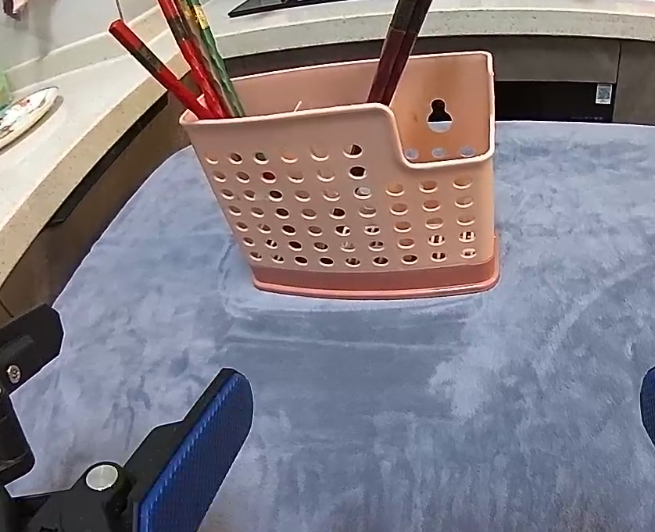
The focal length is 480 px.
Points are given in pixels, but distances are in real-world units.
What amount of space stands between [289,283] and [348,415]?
117 mm

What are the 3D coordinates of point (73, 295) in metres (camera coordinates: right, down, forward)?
(-0.251, 0.031, 0.427)

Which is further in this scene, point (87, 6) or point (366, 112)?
point (87, 6)

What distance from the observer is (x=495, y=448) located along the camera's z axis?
235mm

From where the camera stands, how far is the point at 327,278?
0.338 metres

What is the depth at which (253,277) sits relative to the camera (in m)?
0.380

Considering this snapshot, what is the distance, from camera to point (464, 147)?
0.294 m

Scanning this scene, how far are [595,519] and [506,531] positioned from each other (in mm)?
46

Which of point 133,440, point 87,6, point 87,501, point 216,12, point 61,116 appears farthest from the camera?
point 216,12

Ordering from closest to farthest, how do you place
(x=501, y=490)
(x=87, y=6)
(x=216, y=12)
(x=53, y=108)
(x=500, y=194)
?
(x=501, y=490)
(x=500, y=194)
(x=53, y=108)
(x=87, y=6)
(x=216, y=12)

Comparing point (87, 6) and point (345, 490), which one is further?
point (87, 6)

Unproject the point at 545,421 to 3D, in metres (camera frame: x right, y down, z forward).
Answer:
(0.115, 0.087, 0.235)

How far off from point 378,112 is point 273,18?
0.589 meters

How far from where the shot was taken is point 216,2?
0.929 m

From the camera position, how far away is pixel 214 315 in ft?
1.188

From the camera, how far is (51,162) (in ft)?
1.635

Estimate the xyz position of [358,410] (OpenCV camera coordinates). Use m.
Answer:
(0.016, 0.084, 0.276)

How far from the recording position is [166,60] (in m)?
0.674

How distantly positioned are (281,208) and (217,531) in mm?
198

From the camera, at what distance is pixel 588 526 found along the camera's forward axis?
188mm

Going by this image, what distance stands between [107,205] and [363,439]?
0.487 m

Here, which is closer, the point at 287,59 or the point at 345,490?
the point at 345,490

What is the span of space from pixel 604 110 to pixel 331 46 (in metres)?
0.441
